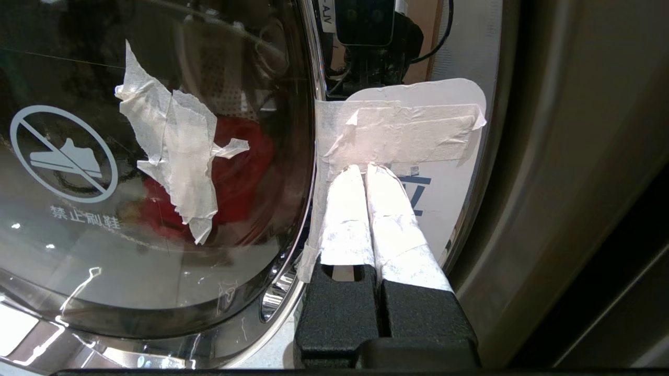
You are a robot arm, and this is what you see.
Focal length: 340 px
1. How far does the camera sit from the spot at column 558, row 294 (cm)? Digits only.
16.5
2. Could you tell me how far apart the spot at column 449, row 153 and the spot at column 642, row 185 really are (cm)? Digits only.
7.0
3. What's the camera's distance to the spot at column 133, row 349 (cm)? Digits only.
25.4
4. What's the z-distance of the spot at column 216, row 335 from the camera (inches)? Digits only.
9.7
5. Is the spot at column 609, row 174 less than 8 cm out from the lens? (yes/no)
no
